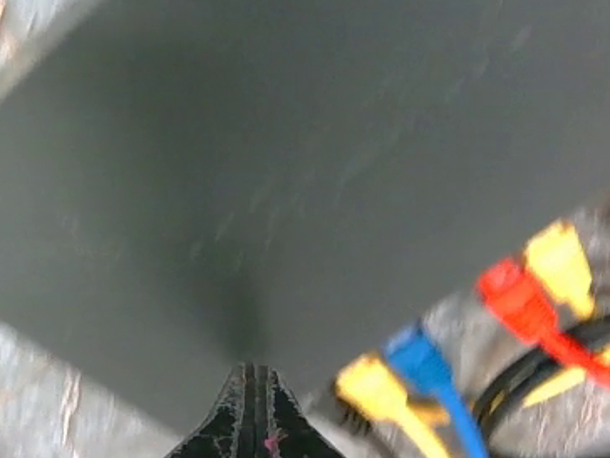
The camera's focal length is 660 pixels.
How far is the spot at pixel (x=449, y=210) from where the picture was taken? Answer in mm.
142 mm, roughly.
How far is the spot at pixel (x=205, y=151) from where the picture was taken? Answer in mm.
122 mm, roughly.
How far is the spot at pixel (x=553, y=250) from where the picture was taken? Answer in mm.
166 mm, roughly.
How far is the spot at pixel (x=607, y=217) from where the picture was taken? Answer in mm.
206 mm, roughly.
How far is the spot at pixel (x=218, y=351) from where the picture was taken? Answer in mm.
147 mm, roughly.
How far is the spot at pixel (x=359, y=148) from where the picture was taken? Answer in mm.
129 mm, roughly.
